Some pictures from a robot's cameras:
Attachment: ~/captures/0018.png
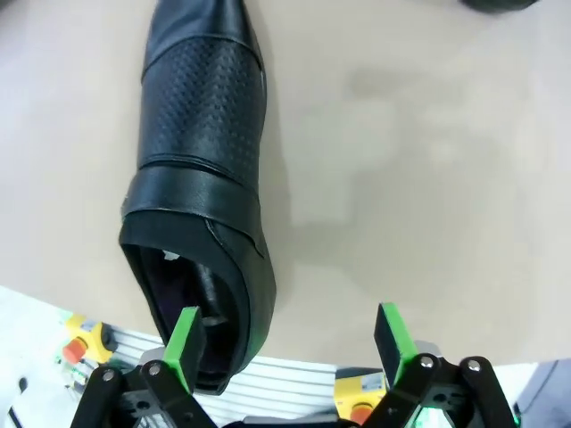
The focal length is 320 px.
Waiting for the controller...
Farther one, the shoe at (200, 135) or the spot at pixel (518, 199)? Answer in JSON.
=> {"estimate": "spot at pixel (518, 199)"}
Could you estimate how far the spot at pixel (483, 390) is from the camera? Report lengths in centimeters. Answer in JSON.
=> {"estimate_cm": 7.6}
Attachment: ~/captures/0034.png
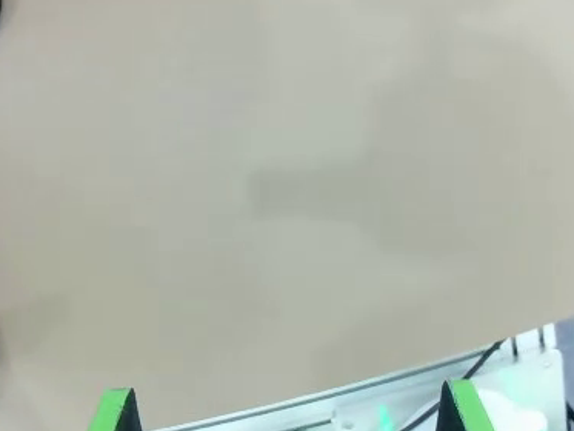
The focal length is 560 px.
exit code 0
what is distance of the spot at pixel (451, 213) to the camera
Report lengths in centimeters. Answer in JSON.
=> {"estimate_cm": 34.1}
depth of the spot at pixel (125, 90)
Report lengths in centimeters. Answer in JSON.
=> {"estimate_cm": 32.2}
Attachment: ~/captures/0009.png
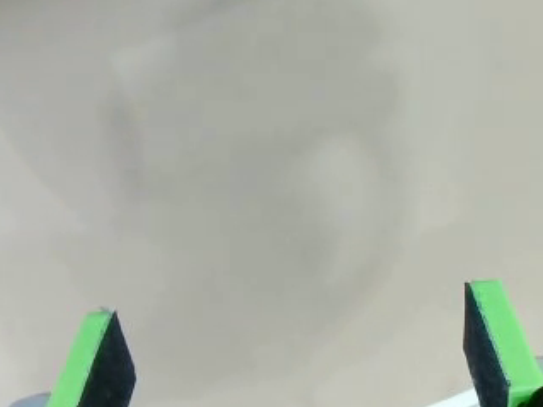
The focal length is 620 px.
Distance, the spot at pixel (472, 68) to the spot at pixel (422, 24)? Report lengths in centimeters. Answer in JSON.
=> {"estimate_cm": 4.0}
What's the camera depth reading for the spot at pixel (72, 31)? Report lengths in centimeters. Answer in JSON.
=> {"estimate_cm": 32.0}
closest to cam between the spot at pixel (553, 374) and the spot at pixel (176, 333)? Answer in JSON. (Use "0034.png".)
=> {"estimate": "spot at pixel (176, 333)"}
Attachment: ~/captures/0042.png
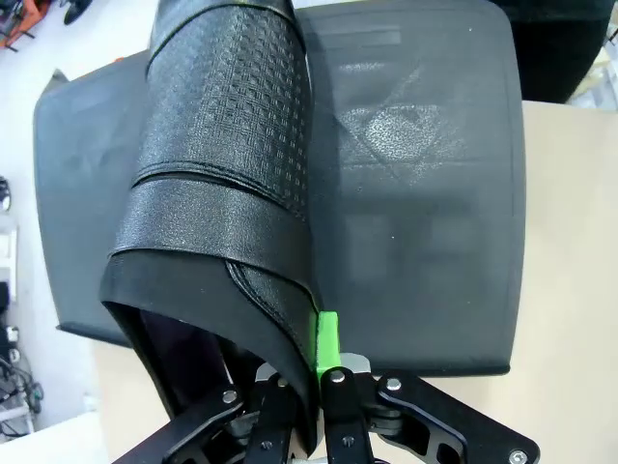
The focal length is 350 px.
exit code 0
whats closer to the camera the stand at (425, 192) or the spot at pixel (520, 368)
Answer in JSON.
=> {"estimate": "stand at (425, 192)"}
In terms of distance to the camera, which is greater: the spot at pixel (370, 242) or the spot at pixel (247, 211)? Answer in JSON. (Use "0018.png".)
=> {"estimate": "spot at pixel (370, 242)"}
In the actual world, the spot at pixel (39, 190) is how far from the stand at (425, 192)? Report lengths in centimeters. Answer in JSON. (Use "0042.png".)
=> {"estimate_cm": 36.4}
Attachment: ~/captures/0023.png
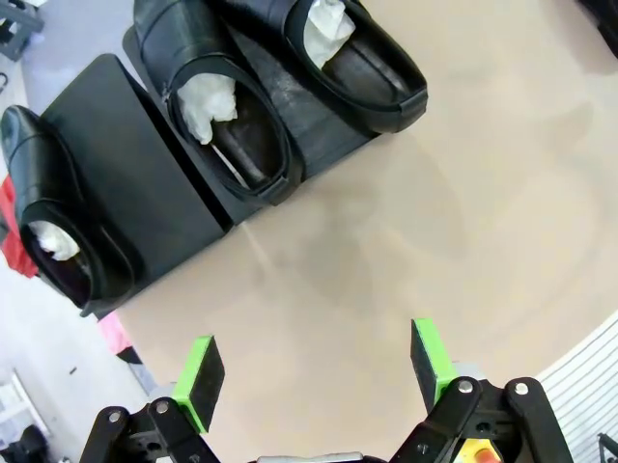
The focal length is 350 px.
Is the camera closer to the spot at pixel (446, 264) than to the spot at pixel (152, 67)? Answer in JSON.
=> {"estimate": false}
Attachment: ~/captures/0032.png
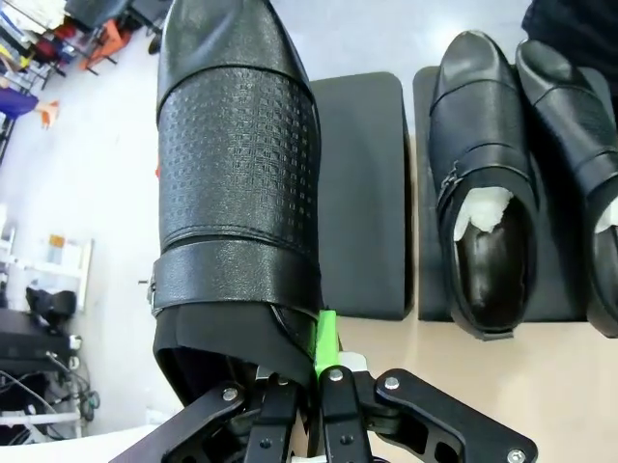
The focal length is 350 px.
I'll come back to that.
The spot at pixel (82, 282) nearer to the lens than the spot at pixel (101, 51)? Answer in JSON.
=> {"estimate": true}
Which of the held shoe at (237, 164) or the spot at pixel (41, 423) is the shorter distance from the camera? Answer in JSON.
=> {"estimate": "held shoe at (237, 164)"}
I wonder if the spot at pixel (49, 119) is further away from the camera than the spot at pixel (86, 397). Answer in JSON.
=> {"estimate": true}
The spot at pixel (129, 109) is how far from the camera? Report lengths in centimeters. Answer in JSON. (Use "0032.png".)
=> {"estimate_cm": 233.6}
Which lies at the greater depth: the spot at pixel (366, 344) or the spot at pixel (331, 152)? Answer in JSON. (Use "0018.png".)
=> {"estimate": "spot at pixel (366, 344)"}
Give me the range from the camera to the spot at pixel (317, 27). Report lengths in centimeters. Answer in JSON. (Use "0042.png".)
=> {"estimate_cm": 20.1}
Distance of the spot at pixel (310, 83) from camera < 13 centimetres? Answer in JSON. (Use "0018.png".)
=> {"estimate": false}
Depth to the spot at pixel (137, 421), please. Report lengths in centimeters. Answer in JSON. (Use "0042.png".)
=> {"estimate_cm": 35.2}
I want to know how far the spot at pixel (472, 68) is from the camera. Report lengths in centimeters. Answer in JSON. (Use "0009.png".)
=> {"estimate_cm": 33.9}
